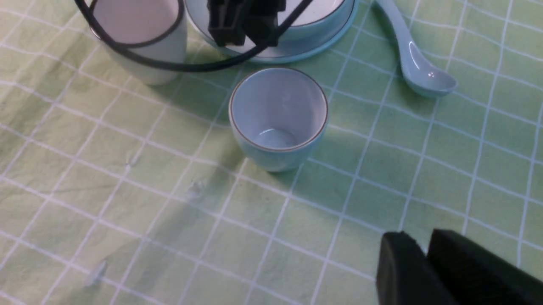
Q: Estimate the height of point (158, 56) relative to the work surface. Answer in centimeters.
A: 6.0
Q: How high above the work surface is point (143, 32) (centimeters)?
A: 3.4
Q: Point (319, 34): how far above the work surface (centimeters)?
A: 2.6
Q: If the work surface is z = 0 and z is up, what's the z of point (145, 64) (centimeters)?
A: 5.4
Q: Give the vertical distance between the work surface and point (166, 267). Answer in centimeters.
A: 0.0
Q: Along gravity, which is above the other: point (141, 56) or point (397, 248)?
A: point (397, 248)
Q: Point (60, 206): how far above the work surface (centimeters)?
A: 0.0
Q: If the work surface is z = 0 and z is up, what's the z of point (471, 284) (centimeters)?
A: 22.7
